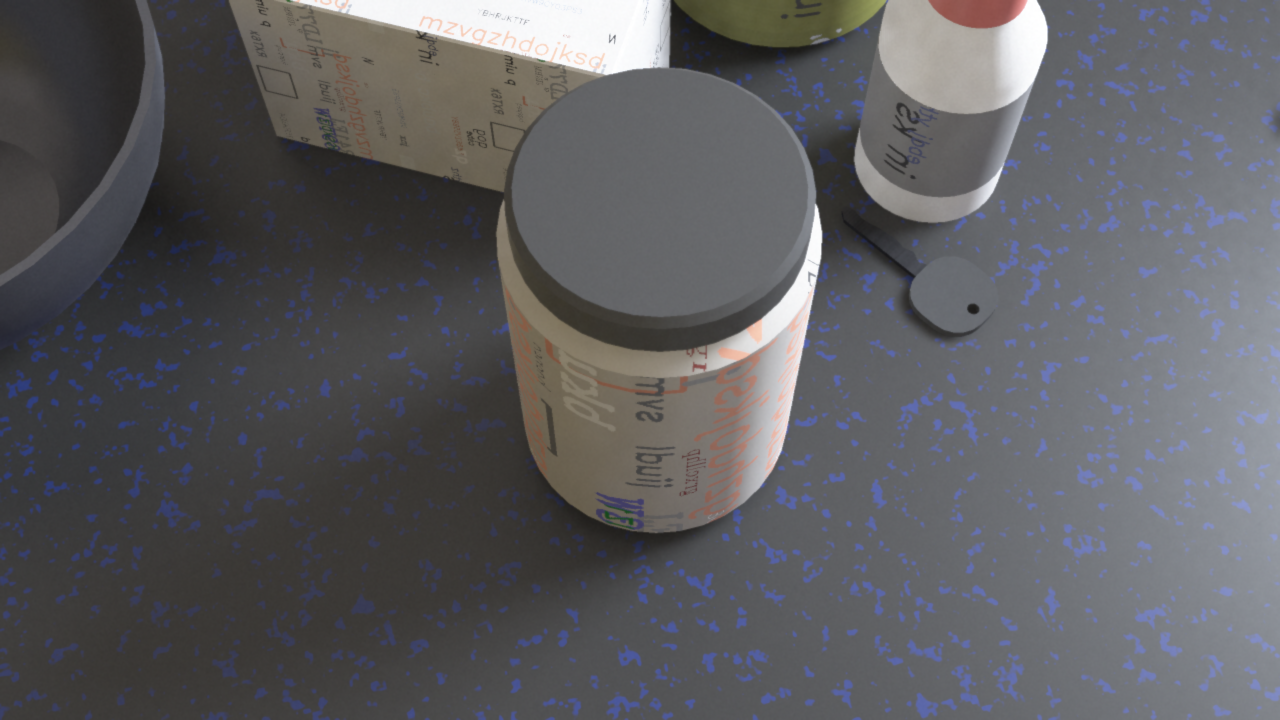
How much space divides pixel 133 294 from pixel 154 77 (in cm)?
8.3

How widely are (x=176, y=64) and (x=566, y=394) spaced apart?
235 millimetres

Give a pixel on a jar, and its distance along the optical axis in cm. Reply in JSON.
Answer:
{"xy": [658, 293], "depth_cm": 34.8}

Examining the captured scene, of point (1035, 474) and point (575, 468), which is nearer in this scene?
point (575, 468)

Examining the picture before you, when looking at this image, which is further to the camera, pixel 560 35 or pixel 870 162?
pixel 870 162

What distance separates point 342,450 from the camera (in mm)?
468

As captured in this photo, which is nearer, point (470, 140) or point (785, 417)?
point (785, 417)

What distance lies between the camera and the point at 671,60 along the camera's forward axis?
0.536 meters

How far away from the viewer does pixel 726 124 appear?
0.369 meters

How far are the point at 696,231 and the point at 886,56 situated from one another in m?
0.132

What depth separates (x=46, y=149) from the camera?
1.682 feet

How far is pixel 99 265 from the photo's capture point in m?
0.445

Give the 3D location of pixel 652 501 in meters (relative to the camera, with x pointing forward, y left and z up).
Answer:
(0.428, -0.003, -0.039)

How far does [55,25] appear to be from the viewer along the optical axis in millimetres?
505

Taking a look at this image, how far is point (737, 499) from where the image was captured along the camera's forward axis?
0.447m

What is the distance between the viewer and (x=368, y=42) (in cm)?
45.8

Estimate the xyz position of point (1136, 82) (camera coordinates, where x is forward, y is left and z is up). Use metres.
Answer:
(0.532, -0.171, 0.095)

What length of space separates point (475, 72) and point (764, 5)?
11.2 centimetres
